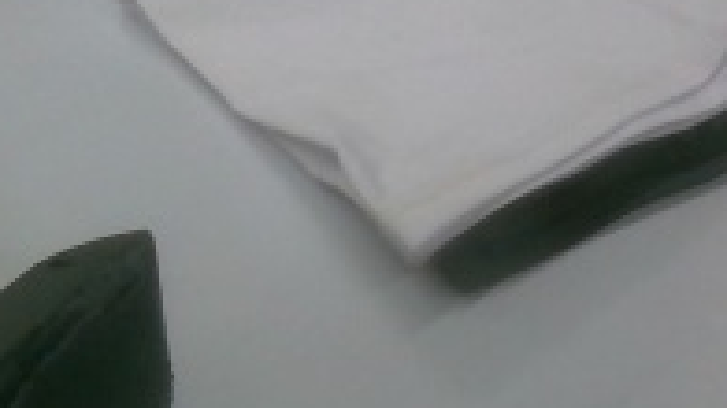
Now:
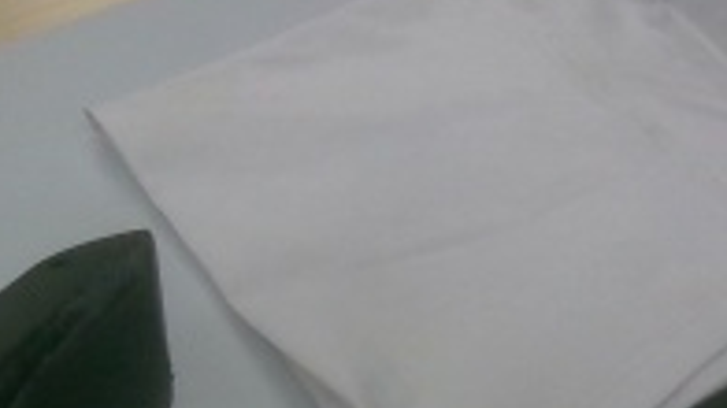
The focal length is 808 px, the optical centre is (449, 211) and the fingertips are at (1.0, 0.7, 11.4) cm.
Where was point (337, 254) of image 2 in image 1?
[327, 71]
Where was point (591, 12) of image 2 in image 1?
out of view
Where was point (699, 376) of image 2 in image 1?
[632, 124]
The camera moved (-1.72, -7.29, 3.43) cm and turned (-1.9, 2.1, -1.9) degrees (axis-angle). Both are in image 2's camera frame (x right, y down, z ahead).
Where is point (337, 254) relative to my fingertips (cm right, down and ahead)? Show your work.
Same point in image 1: (327, 71)
Lens distortion: small
Without the rotation = (327, 71) rotated by (1.9, -2.1, 1.9) degrees = (301, 38)
Disparity in y = 38 - 254 = -216 px
Pixels from centre = 38 - 211 = -173 px
Depth = (focal length * move down - pixels from centre * move ahead) / disparity = (808 * (-7.29) - (-173) * 3.43) / (-216) = (-5890.32 - (-593.39)) / (-216) = -5296.93 / (-216) = 24.5 cm
Right of the camera = (x - centre x) * depth / focal length = (337 - 449) * 24.5 / 808 = -3.4 cm
Down from the camera = (y - centre y) * depth / focal length = (254 - 211) * 24.5 / 808 = 1.3 cm
From the fingertips = (right, down, depth) - fingertips = (-3.4, 1.3, 24.5) - (1.0, 0.7, 11.4) = (-4.4, 0.6, 13.1) cm
Is that point where the fingertips would close? no
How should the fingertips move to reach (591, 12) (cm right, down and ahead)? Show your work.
Same point in image 1: out of view, so can't triangulate
Estimated depth ~ 32.6 cm
Right of the camera = (x - centre x) * depth / focal length = (591 - 449) * 32.6 / 808 = 5.7 cm
Down from the camera = (y - centre y) * depth / focal length = (12 - 211) * 32.6 / 808 = -8.0 cm
From the fingertips = (right, down, depth) - fingertips = (5.7, -8.0, 32.6) - (1.0, 0.7, 11.4) = (4.7, -8.7, 21.2) cm
Is that point where the fingertips would close? no
